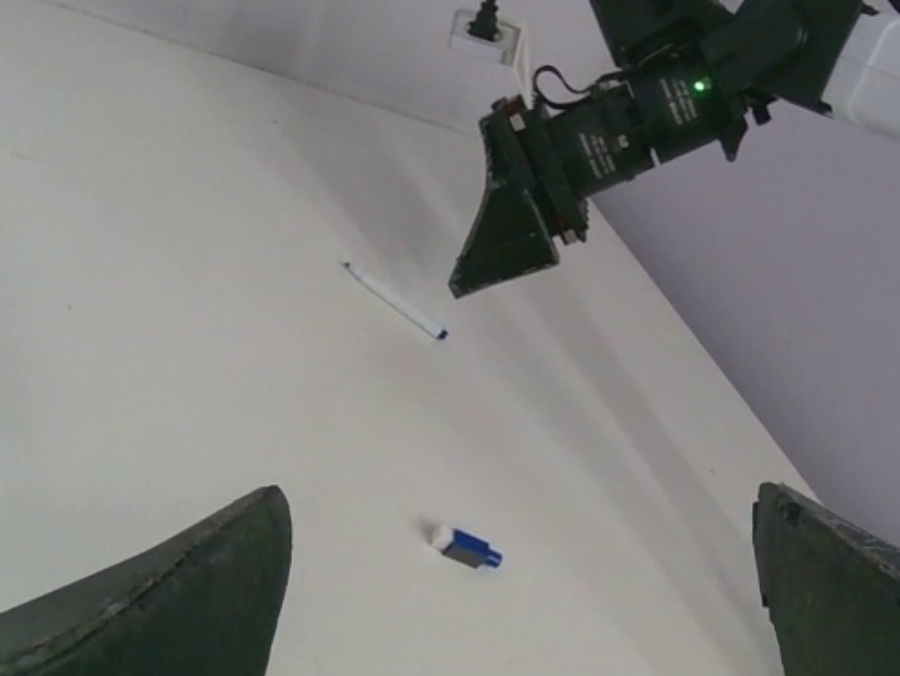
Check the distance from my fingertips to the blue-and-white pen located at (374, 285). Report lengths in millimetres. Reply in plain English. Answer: The blue-and-white pen located at (374, 285) lies roughly 431 millimetres from the fingertips.
